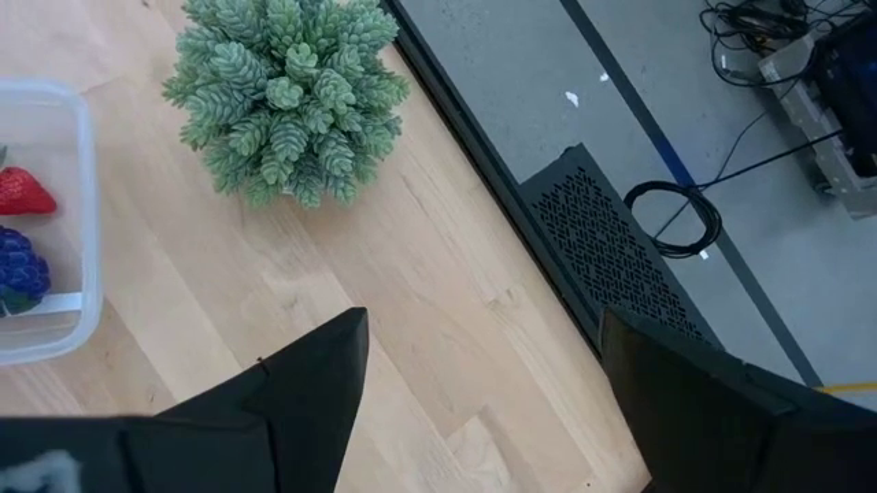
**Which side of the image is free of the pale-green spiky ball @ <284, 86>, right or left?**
right

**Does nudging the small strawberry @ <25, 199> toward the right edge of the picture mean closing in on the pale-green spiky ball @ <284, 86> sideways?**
yes

